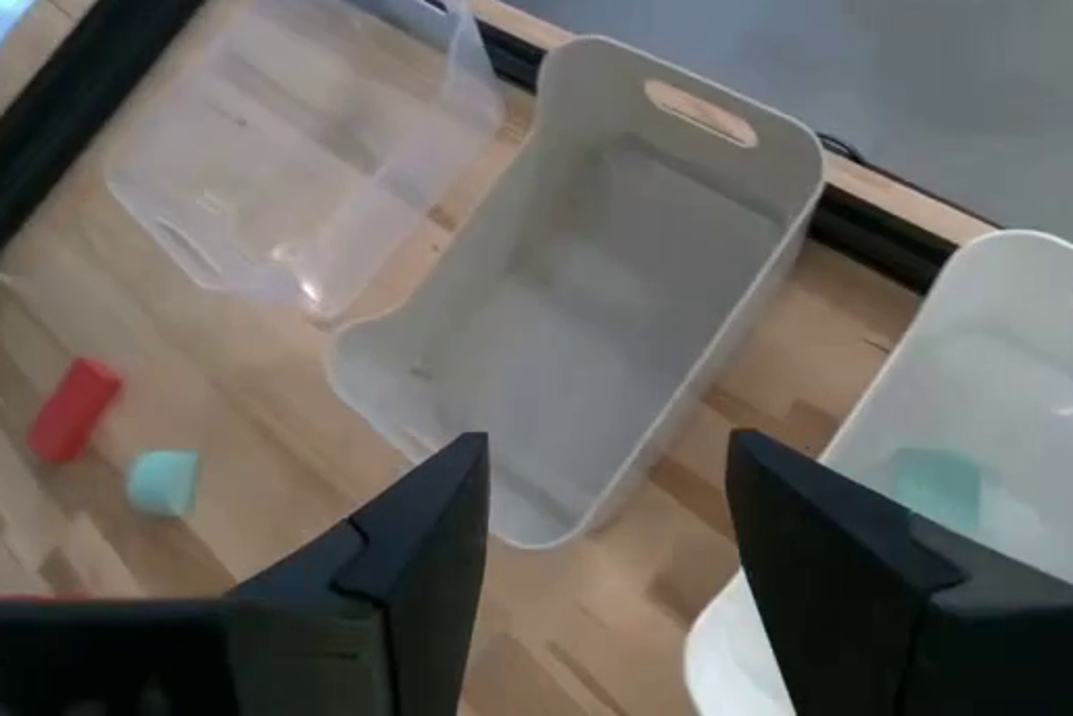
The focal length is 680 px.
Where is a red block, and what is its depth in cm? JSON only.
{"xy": [90, 385], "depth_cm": 42.5}
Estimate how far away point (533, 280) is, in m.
0.367
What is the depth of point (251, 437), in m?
0.394
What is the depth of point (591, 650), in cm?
30.7
